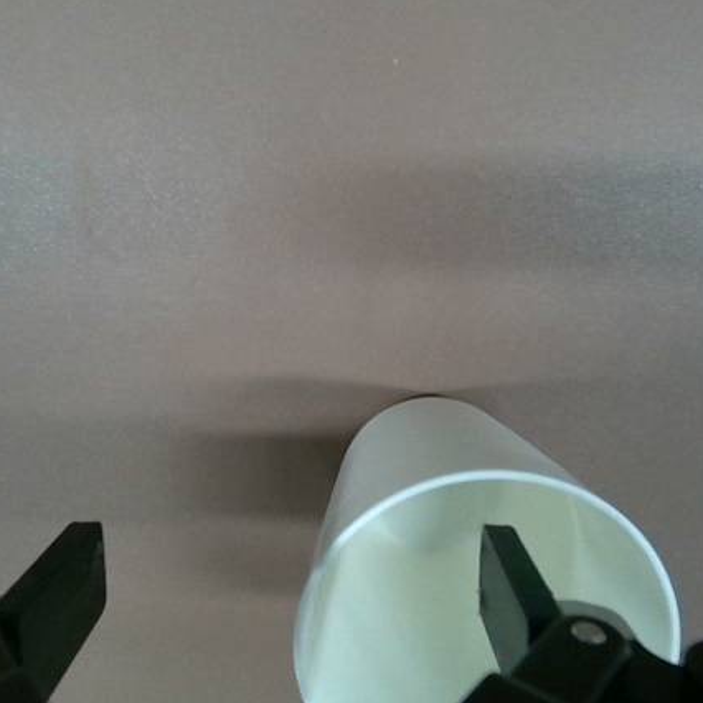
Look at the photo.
- For the cup, what's the left/right correction for the gripper? Reply in plain English.
- Best guess: 2.6 cm right.
- How far forward must the end effector still travel before its fingertips come level with the cup? Reply in plain English.
- Around 0.8 cm to go.
- For pointing straight at the cup, is the needed shift up or down in the camera frame? Reply in plain English.
- Down from the camera's view.
